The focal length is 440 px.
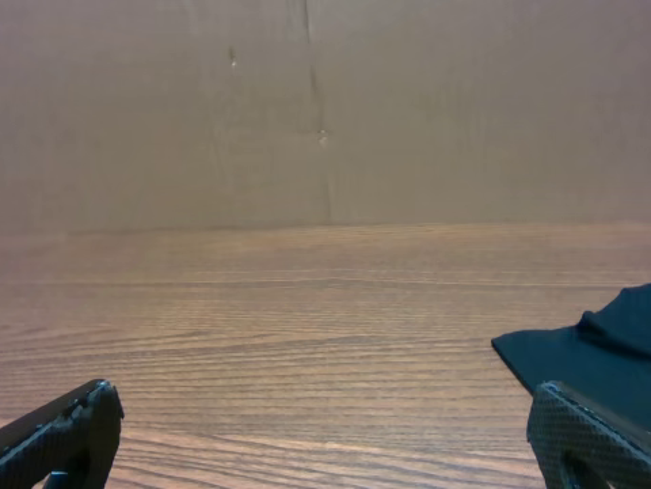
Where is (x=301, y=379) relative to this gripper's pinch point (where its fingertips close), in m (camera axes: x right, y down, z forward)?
(-0.019, 0.078, 0.273)

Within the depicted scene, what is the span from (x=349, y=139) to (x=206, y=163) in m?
0.207

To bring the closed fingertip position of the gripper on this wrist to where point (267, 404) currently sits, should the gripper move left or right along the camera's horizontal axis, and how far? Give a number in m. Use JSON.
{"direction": "left", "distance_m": 0.045}

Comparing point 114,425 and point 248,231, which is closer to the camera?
point 114,425

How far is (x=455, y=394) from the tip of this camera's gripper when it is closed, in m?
0.274

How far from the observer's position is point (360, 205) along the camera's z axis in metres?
0.624

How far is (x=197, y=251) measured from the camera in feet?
2.013

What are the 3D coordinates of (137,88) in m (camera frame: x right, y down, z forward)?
(-0.253, -0.209, 0.587)

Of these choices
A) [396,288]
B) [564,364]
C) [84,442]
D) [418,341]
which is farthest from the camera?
[396,288]

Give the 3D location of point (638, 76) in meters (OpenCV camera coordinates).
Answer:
(0.359, -0.192, 0.500)

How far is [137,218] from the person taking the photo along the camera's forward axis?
68.7 cm

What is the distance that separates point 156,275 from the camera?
22.11 inches

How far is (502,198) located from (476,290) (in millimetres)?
183

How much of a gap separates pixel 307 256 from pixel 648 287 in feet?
1.204

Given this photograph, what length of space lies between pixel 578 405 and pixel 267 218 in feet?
1.950

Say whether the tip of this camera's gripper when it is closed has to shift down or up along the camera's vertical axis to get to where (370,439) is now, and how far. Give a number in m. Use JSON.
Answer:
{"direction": "down", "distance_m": 0.102}

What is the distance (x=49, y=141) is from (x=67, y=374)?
40.3cm

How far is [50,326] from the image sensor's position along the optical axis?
47.6cm

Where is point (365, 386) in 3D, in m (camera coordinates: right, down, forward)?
(0.032, 0.114, 0.353)

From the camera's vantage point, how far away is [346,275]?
51.6cm

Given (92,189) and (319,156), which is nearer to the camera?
(319,156)

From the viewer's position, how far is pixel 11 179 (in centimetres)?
68.6

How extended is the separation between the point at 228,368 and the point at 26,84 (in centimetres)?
51.8

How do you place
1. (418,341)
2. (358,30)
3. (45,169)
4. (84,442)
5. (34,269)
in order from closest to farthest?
1. (84,442)
2. (418,341)
3. (358,30)
4. (34,269)
5. (45,169)

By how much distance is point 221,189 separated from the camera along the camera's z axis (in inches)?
25.33

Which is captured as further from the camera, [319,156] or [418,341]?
[319,156]

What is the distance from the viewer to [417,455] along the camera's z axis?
29.3cm
